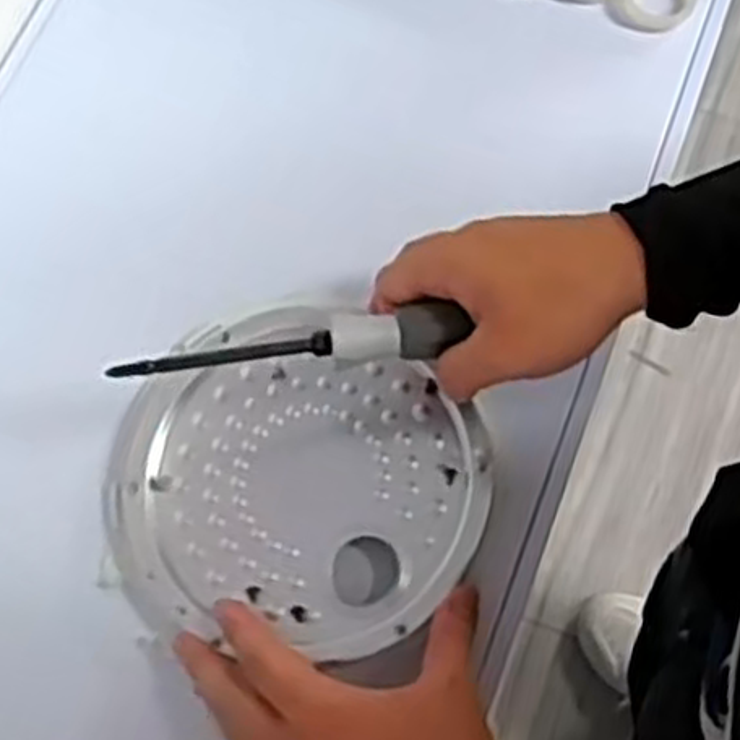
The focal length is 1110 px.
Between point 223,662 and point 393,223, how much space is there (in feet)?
1.039

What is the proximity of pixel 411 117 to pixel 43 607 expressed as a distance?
0.370 m

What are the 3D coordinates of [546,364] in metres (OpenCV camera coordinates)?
(0.078, -0.003, 0.485)

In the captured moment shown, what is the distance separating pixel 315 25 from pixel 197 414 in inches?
10.74

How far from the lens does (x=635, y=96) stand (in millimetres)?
691

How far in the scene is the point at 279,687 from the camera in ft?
1.669

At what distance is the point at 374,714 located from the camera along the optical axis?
0.494m

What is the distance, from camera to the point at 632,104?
2.280 feet

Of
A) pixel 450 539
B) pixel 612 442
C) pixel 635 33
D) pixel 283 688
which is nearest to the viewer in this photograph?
pixel 283 688

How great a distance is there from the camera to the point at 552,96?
0.707 metres

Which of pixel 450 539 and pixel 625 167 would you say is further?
pixel 625 167

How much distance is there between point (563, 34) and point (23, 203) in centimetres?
34.5

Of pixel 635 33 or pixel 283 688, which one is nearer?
pixel 283 688

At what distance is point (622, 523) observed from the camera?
4.888 feet

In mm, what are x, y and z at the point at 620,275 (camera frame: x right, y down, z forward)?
(109, -41, 472)

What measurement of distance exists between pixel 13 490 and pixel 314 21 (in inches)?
13.34

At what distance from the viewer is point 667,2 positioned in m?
0.662

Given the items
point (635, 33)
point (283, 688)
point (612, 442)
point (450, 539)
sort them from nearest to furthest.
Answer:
point (283, 688) < point (450, 539) < point (635, 33) < point (612, 442)

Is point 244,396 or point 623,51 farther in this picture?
point 623,51

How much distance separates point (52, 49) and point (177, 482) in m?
0.292

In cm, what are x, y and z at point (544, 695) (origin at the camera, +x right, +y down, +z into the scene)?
(22.7, 41.9, 145.5)

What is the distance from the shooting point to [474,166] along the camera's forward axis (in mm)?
739

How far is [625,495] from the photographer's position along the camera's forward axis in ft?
4.947
